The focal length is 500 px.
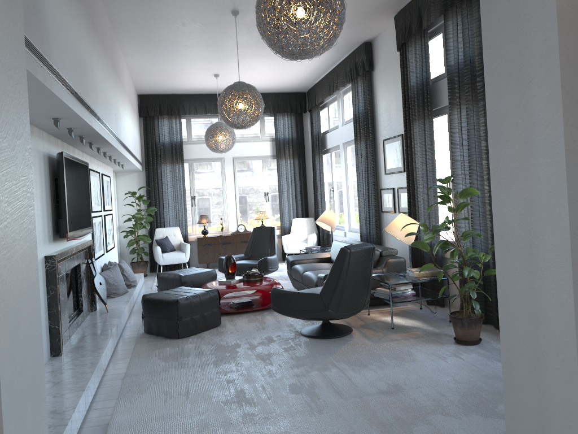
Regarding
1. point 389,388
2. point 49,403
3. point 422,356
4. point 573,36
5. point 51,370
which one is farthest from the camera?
point 422,356

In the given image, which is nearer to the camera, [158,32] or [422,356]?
[422,356]

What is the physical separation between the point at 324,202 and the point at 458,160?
4.54 metres

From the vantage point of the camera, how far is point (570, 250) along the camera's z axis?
121cm

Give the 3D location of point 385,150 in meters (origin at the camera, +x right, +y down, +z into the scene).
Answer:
(1.27, -0.61, 6.58)

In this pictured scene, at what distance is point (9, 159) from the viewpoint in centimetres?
107

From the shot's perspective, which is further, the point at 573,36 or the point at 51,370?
the point at 51,370

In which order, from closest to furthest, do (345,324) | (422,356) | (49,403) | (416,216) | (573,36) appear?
(573,36)
(49,403)
(422,356)
(345,324)
(416,216)

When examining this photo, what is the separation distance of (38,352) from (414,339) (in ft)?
11.4

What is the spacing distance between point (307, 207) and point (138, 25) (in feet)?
17.0

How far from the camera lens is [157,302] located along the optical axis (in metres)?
4.75

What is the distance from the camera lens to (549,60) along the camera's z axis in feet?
4.08

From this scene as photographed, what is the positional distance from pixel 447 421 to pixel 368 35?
5161 millimetres

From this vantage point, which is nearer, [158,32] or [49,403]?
[49,403]

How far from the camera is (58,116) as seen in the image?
3375mm

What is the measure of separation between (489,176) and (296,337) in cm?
218

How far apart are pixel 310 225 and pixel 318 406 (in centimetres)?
673

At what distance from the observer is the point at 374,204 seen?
6.91 metres

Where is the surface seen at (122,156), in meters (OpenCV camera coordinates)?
(-2.13, -0.51, 6.38)

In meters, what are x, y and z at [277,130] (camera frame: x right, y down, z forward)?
(-0.23, -1.30, 9.78)

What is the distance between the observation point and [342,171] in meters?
8.40

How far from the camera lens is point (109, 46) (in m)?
5.38

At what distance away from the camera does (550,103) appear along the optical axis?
1.25 m
